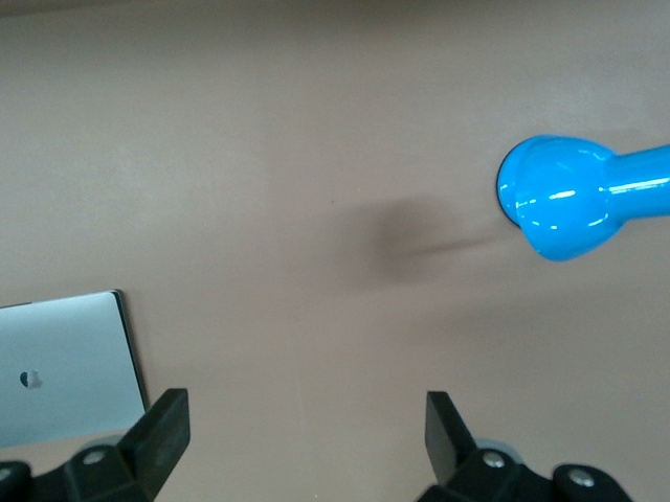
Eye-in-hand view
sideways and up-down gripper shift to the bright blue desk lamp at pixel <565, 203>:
right: 21.1 centimeters, up: 8.0 centimeters
